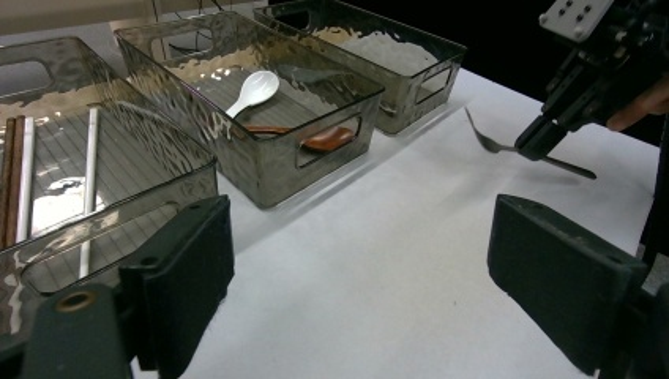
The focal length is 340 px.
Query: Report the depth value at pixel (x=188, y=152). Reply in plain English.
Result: About 26.0 centimetres from the camera.
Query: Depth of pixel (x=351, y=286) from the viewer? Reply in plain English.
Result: 25.9 centimetres, roughly.
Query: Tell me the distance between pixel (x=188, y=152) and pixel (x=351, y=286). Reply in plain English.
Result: Straight line: 16.0 centimetres.
